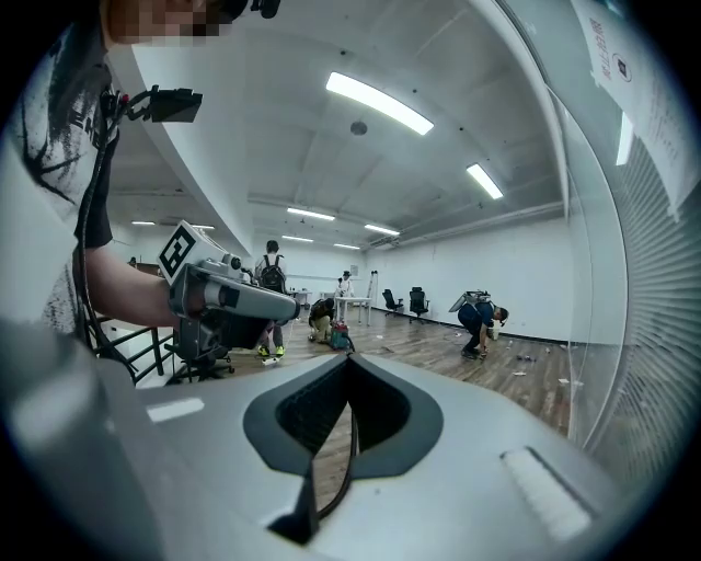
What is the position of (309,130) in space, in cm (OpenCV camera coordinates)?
(-76.6, -261.7, 240.5)

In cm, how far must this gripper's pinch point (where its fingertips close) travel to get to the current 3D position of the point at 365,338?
358.9

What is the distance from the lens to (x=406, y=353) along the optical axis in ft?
8.502

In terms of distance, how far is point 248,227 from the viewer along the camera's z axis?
4.849 m

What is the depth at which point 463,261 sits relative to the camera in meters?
4.174

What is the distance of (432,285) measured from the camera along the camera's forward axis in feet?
16.707

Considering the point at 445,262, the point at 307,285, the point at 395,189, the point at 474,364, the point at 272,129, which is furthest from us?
the point at 307,285

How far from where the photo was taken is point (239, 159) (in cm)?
258.5

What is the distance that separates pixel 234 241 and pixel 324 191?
2878 millimetres

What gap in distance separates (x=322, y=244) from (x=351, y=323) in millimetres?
3514

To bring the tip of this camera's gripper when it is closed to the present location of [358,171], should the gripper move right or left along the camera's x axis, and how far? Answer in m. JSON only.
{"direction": "right", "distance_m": 0.180}

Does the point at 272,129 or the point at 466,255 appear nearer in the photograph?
the point at 272,129

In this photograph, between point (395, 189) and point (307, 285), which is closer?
point (395, 189)

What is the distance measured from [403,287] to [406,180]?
3903 mm

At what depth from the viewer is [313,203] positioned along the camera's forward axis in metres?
4.869

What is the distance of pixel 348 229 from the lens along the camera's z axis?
21.467ft

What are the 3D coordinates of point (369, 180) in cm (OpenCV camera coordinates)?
(46.1, -237.1, 382.3)

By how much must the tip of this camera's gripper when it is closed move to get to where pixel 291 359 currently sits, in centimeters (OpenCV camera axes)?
(-82.8, 115.3, 198.1)

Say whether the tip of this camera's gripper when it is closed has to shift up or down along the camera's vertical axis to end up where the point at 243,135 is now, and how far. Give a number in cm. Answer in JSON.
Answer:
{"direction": "up", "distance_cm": 276.1}

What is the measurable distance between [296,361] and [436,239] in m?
5.215

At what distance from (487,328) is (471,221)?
2885 mm

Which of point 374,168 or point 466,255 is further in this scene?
point 466,255

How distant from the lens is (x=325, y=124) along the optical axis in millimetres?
2281

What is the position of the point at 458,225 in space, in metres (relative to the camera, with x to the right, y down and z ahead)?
(3.028, -1.386, 4.093)

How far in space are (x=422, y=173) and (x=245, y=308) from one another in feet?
14.518

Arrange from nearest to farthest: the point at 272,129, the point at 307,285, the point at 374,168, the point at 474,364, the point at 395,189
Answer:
the point at 474,364, the point at 272,129, the point at 374,168, the point at 395,189, the point at 307,285

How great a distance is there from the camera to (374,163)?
10.676ft
